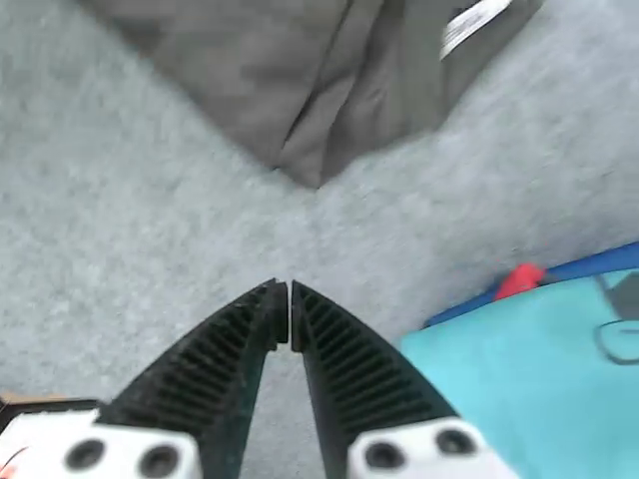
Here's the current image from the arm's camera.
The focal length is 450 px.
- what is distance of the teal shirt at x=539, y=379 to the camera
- about 7.7 inches
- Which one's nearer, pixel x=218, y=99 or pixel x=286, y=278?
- pixel x=218, y=99
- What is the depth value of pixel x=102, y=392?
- about 10.3 inches
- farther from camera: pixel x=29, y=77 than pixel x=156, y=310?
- no
